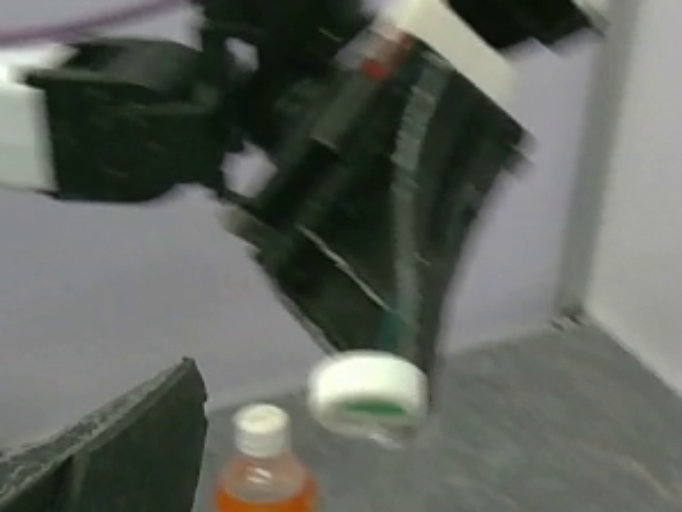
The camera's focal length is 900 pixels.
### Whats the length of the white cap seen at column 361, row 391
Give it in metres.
Approximately 0.03 m

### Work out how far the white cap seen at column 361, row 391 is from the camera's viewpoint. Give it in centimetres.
Approximately 25 cm

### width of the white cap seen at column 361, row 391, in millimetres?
Approximately 23 mm

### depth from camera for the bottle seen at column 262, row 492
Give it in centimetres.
Approximately 56 cm

